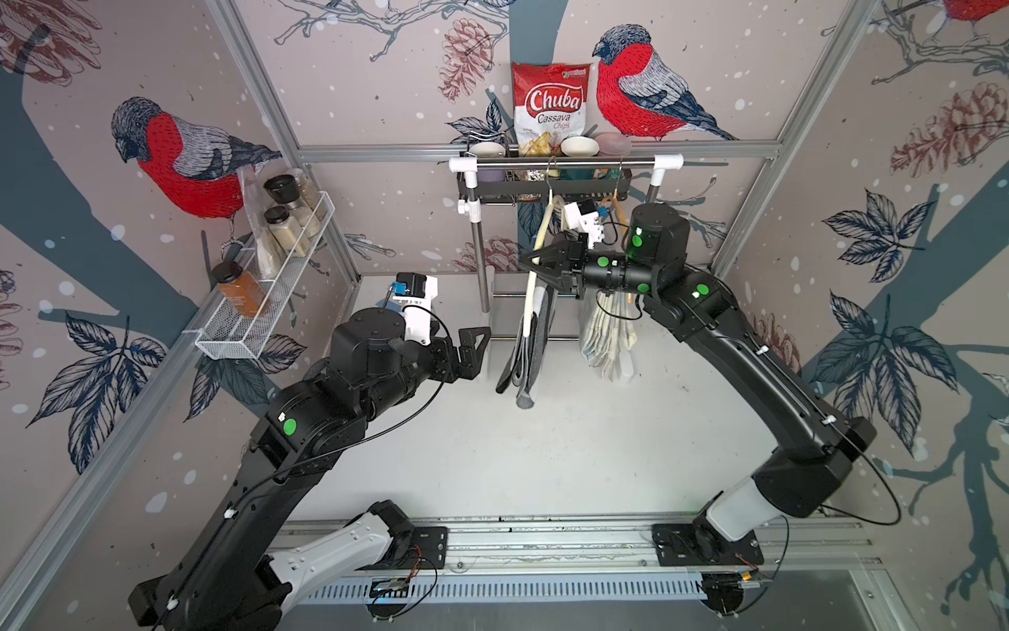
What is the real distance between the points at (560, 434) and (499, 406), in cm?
24.5
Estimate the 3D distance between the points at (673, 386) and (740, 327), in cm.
55.9
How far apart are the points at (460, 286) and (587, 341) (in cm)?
38.0
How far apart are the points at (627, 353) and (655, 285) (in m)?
0.530
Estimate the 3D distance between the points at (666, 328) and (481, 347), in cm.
25.1
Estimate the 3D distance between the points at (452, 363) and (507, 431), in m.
0.463
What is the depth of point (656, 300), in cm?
48.1
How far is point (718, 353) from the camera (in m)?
0.462
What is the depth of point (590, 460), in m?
0.846
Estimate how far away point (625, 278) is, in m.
0.534
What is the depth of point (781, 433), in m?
0.443
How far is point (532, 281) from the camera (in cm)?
57.3
